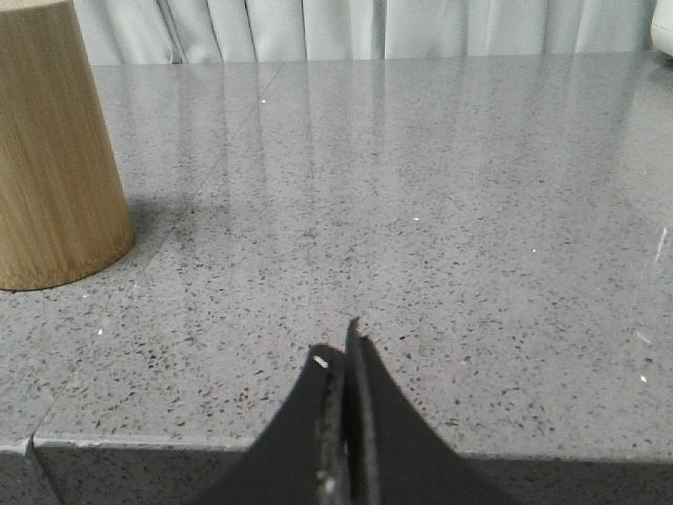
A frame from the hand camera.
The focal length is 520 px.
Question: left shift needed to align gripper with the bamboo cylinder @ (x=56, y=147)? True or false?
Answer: True

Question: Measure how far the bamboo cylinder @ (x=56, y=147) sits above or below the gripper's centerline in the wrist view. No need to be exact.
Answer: Up: 27mm

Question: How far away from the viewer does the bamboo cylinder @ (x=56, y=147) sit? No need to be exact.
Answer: 239mm

